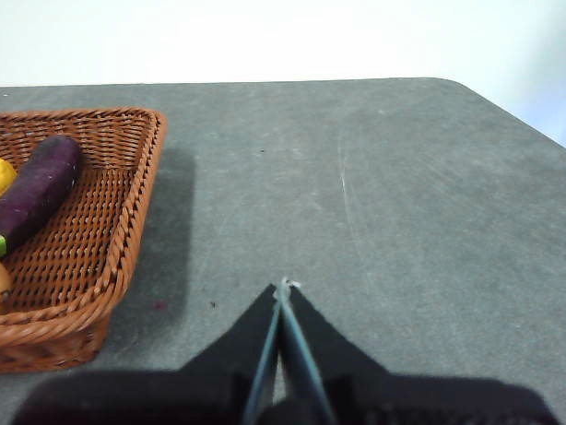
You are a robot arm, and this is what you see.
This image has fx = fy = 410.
is the camera less than 4 inches away from the spot at pixel (x=91, y=360)
(Y/N)
=> N.
The spot at pixel (x=547, y=391) or the spot at pixel (x=362, y=173), which one's closer?
=> The spot at pixel (x=547, y=391).
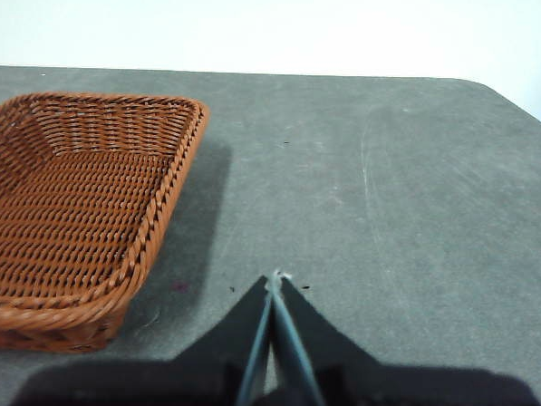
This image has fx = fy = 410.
is the camera less than 5 inches away from the spot at pixel (x=14, y=269)
(Y/N)
=> N.
The spot at pixel (x=233, y=389) or the spot at pixel (x=189, y=248), which one's closer?
=> The spot at pixel (x=233, y=389).
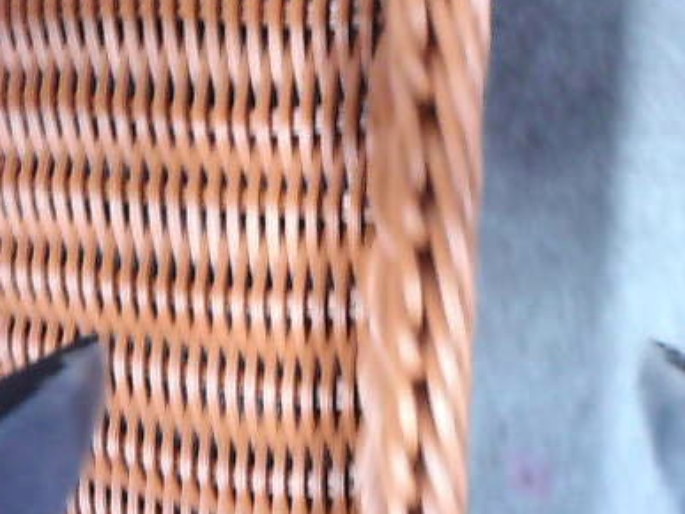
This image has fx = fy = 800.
is the camera less than 6 inches away from the spot at pixel (x=222, y=341)
(Y/N)
=> N.
The spot at pixel (x=133, y=252) or the spot at pixel (x=595, y=241), which one's closer?
=> The spot at pixel (x=595, y=241).
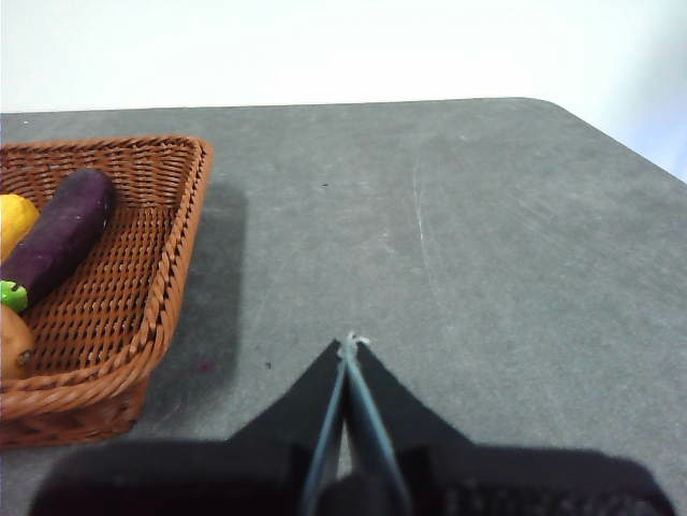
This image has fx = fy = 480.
is the camera less than 20 inches away from the spot at pixel (x=567, y=339)
(Y/N)
=> Y.
The spot at pixel (x=661, y=198) or the spot at pixel (x=271, y=282), which one's closer?
=> The spot at pixel (x=271, y=282).
